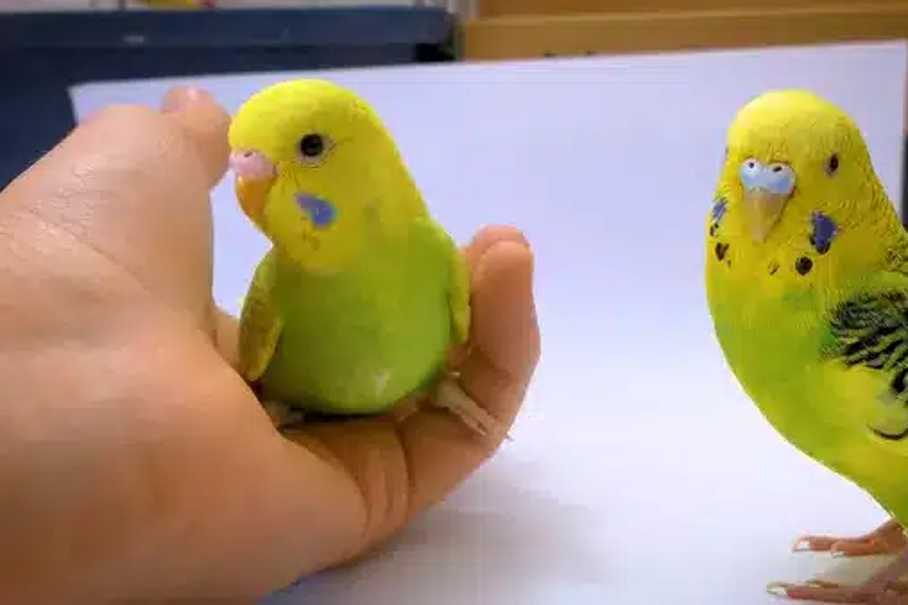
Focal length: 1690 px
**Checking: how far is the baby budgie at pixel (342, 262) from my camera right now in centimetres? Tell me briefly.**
The baby budgie at pixel (342, 262) sits about 32.8 cm away.

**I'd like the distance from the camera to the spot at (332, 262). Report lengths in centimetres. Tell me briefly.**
Roughly 32.8 cm from the viewpoint.

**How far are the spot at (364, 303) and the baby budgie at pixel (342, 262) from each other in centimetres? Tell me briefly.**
My estimate is 0.9 cm.

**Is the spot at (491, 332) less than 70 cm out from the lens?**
Yes.

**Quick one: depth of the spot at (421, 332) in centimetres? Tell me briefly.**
Depth: 34.0 cm.

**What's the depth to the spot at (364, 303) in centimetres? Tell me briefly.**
Estimated at 33.0 cm.

